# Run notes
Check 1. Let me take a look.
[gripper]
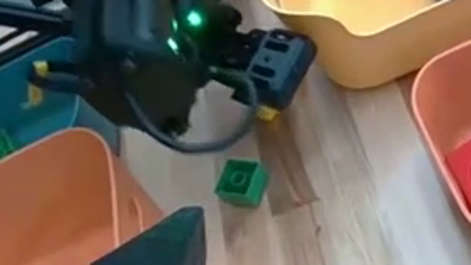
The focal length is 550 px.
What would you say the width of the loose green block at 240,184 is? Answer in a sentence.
From the image, the width of the loose green block at 240,184 is estimated at 1.6 in.
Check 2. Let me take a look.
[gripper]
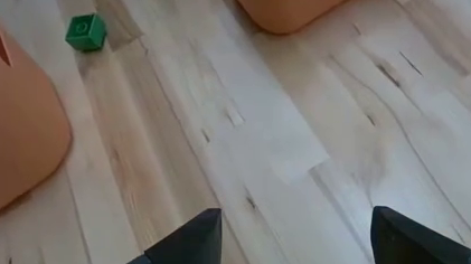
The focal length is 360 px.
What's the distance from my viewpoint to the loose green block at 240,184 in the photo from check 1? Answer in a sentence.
The loose green block at 240,184 in the photo from check 1 lies at roughly 17.5 in from the camera.
